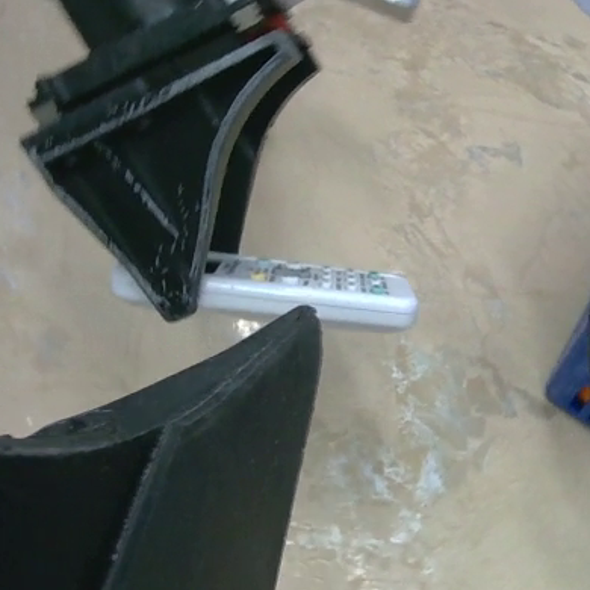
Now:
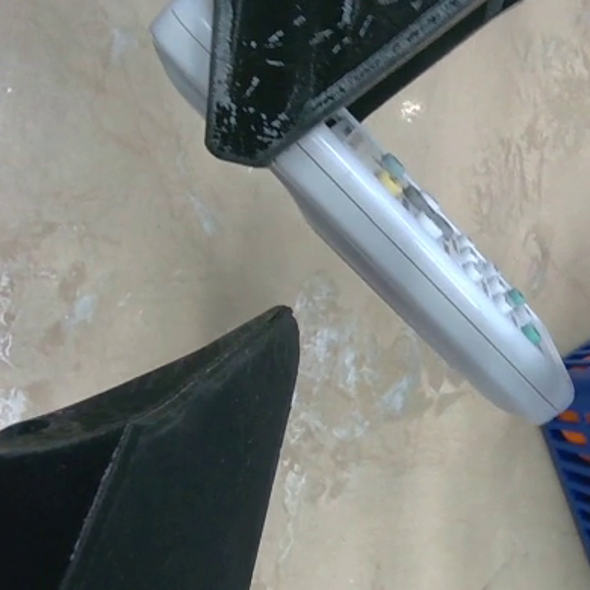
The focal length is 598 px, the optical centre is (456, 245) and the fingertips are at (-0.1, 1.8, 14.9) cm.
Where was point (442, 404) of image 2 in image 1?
[478, 459]
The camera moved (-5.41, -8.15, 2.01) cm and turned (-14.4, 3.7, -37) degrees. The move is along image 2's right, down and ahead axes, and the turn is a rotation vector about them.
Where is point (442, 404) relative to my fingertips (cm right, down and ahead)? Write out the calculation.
Same point in image 1: (478, 459)
Lens distortion: small
Corrected for the turn = (478, 459) rotated by (14.4, -3.7, 37) degrees = (360, 271)
Parallax in y = 271 - 404 = -133 px
Pixels from centre = 271 - 245 = 26 px
Depth = (focal length × move down - pixels from centre × move ahead) / parallax = (598 × (-8.15) - 26 × 2.01) / (-133) = (-4873.7 - 52.26) / (-133) = -4925.96 / (-133) = 37.0 cm
Right of the camera = (x - centre x) × depth / focal length = (442 - 456) × 37.0 / 598 = -0.9 cm
Down from the camera = (y - centre y) × depth / focal length = (404 - 245) × 37.0 / 598 = 9.8 cm
From the fingertips = (right, down, depth) - fingertips = (-0.9, 9.8, 37.0) - (-0.1, 1.8, 14.9) = (-0.8, 8.0, 22.1) cm
Between the fingers? no
